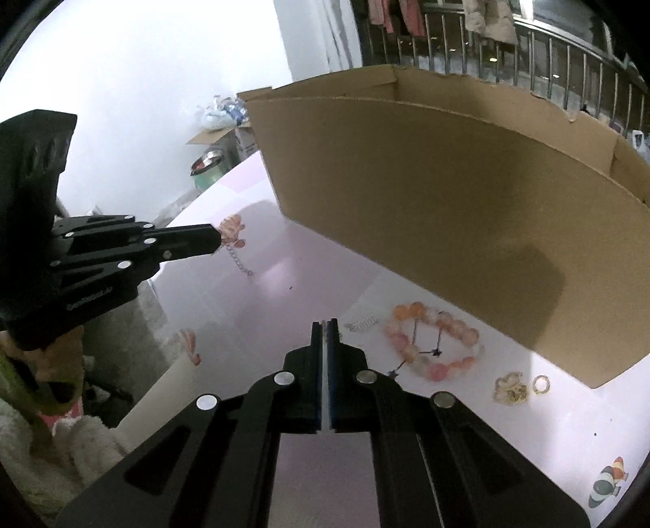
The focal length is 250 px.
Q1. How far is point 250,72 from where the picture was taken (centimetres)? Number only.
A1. 104.2

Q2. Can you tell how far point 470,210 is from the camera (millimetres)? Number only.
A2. 89

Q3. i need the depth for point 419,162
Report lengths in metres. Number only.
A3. 0.092

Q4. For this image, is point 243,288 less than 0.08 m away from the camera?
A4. Nope

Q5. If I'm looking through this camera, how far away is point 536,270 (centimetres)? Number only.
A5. 7.8

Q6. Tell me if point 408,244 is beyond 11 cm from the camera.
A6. Yep

